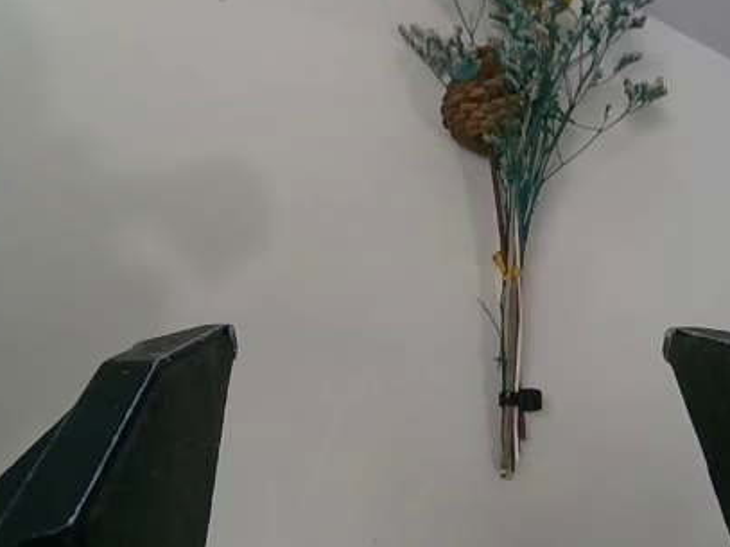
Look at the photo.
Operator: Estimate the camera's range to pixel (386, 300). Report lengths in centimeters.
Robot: 28.4 cm.
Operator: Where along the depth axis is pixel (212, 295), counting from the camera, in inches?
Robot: I'd estimate 10.5 in.
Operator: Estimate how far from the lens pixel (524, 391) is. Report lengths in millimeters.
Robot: 275 mm or so.
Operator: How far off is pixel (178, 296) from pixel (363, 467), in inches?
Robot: It's about 3.6 in.
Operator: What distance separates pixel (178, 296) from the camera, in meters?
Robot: That's 0.263 m.
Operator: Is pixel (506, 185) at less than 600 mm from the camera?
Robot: yep
